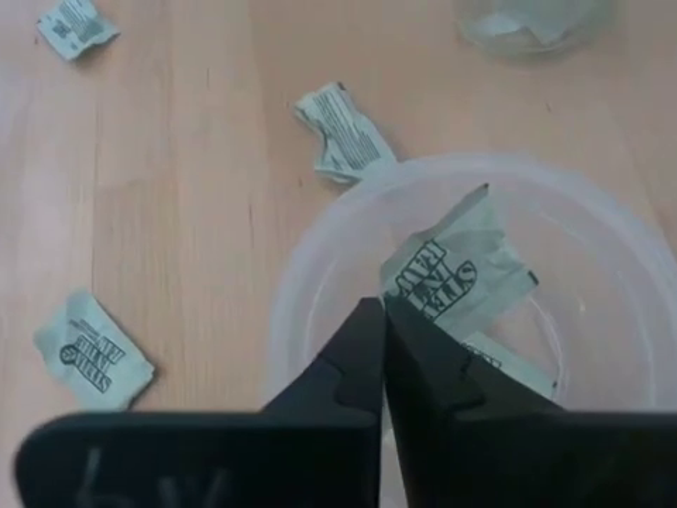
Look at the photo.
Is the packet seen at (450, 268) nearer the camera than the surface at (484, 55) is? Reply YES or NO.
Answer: YES
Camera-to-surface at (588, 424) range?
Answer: 3.5 cm
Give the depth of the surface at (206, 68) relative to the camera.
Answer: 23.6 cm
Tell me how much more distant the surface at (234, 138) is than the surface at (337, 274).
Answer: 7.5 cm
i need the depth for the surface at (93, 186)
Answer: 23.1 cm
